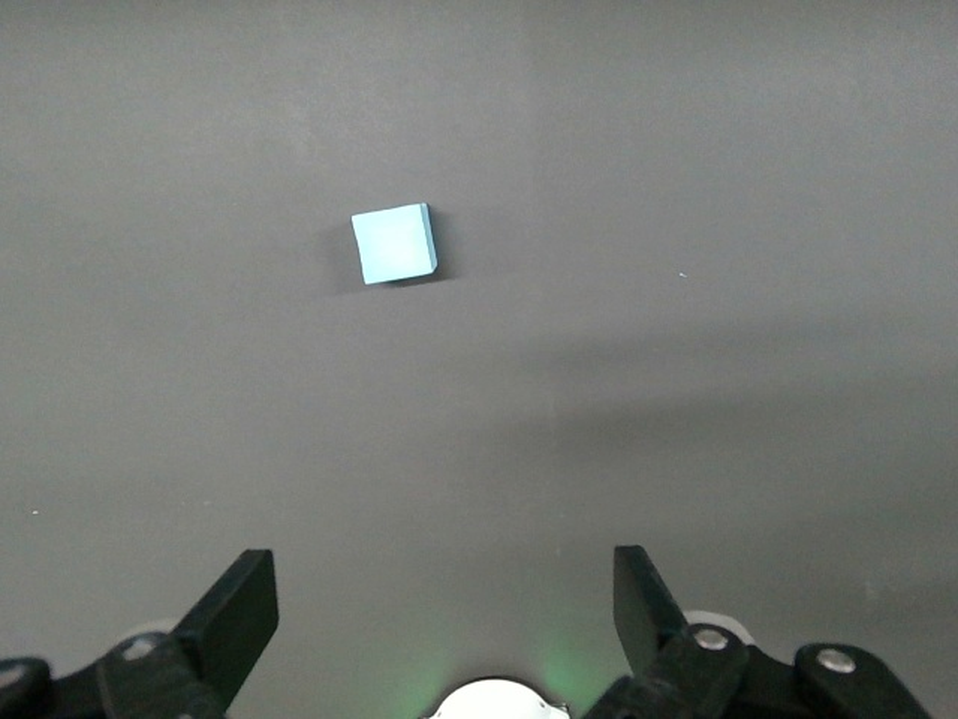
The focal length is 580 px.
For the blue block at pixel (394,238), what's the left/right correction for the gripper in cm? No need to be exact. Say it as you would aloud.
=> Left by seven centimetres
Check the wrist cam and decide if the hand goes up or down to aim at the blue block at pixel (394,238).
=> Up
